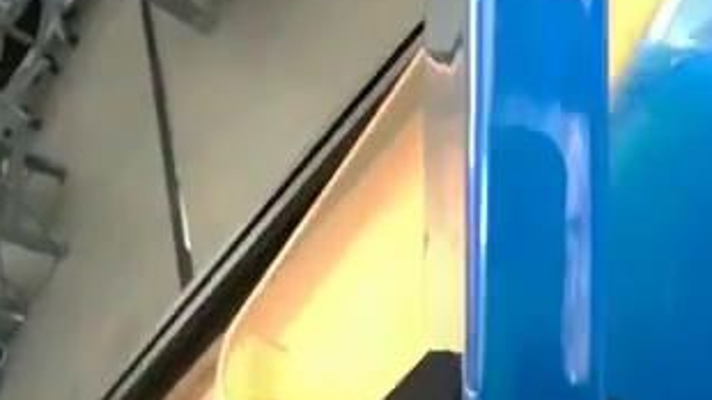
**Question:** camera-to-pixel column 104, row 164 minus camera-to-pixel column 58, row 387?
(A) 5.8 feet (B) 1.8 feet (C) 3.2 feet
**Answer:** (B)

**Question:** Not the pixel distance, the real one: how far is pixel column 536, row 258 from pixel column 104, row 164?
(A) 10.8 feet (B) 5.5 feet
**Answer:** (A)

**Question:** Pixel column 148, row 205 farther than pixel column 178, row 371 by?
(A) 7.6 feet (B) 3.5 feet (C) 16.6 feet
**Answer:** (A)

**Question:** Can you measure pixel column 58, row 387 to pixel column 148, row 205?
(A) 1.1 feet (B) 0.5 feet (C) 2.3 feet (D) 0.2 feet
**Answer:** (C)

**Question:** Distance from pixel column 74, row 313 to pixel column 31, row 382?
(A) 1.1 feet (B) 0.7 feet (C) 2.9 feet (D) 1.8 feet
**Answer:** (A)

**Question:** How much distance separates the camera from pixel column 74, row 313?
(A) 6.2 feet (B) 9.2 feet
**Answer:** (B)

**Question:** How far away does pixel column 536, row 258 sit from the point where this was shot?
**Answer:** 0.2 feet

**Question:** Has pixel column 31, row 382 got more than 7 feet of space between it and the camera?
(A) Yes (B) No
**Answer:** (A)

